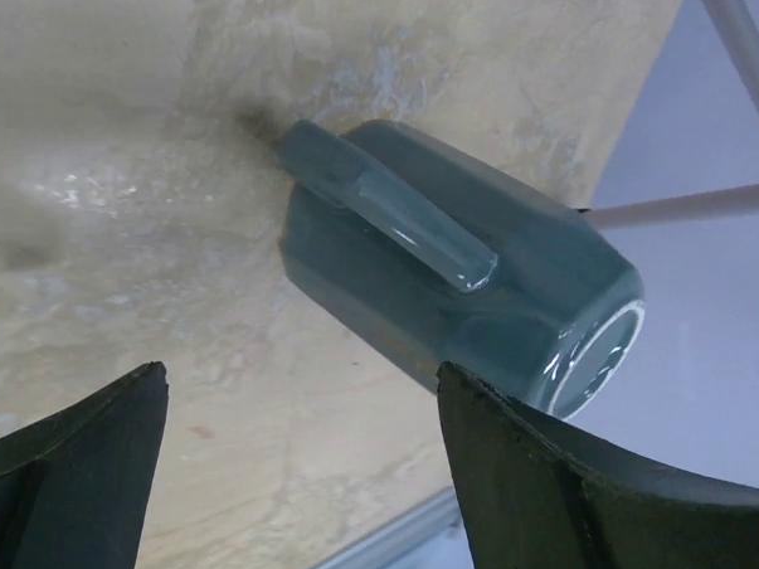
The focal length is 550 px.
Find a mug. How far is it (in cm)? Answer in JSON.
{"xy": [457, 267], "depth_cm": 15.6}
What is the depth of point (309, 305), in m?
0.248
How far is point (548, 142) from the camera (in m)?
0.298
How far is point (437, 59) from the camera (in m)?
0.217
